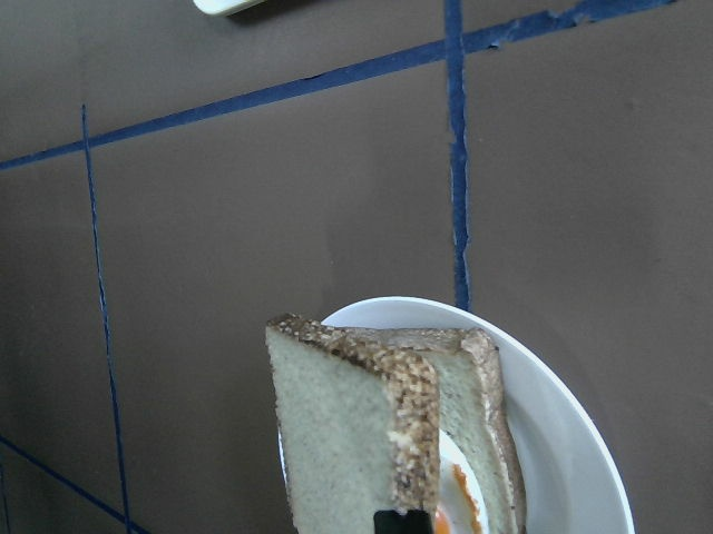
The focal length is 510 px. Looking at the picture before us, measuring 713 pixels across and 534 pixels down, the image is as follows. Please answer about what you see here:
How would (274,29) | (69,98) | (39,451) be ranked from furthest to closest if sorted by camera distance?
(39,451), (69,98), (274,29)

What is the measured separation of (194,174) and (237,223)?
0.208 ft

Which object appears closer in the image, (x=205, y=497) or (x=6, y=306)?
(x=205, y=497)

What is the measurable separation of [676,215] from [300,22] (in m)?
0.240

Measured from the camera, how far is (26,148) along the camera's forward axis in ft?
1.993

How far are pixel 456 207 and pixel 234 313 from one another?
0.667 feet

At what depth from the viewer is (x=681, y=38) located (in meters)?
0.202

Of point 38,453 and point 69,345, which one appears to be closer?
point 69,345

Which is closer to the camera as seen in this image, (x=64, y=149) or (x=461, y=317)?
(x=461, y=317)

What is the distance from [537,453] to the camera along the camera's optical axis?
23.7cm

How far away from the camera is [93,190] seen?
51.3 centimetres

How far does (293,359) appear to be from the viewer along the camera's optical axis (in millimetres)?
197

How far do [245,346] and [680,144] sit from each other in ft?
0.995

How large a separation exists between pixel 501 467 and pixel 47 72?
1.935 feet

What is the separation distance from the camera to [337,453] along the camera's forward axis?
175 mm

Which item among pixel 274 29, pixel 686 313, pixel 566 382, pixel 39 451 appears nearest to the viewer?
pixel 686 313

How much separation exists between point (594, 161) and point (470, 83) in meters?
0.073

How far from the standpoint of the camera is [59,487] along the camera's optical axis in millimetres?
651

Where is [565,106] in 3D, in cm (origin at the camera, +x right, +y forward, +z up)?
(9.3, 23.2, 7.2)

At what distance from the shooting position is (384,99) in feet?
0.952

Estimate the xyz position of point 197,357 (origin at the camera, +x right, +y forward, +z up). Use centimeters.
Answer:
(-13.4, 43.1, -7.7)

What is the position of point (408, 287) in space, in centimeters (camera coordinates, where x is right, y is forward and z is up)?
(2.9, 29.4, -1.3)

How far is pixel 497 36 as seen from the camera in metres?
0.247
